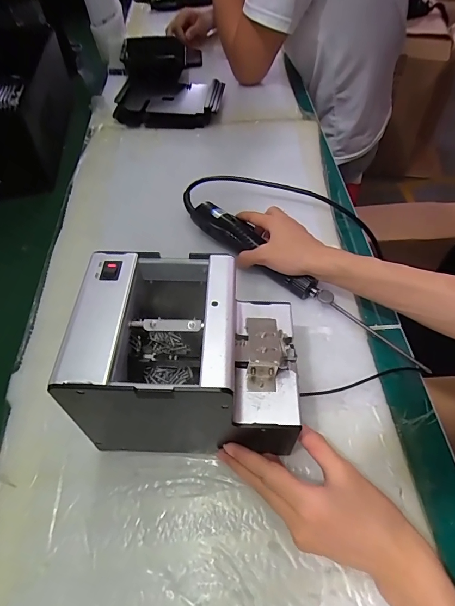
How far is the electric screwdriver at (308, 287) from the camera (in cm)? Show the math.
Opposite edges: (190, 206), (430, 371)
Actual span parallel to the image plane ≈ 36.3 cm
Span in the image = √((430 − 190)² + (371 − 206)²) = 291 px
Focal length ≈ 380 px
Distance = focal length × actual span ÷ span in the image = 380 × 36.3 ÷ 291 = 47.4 cm
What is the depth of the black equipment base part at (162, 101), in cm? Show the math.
Opposite edges: (115, 103), (221, 102)
Actual span parallel to the image plane ≈ 20.9 cm
Span in the image = √((221 − 115)² + (103 − 102)²) = 106 px
Distance = focal length × actual span ÷ span in the image = 380 × 20.9 ÷ 106 = 74.9 cm
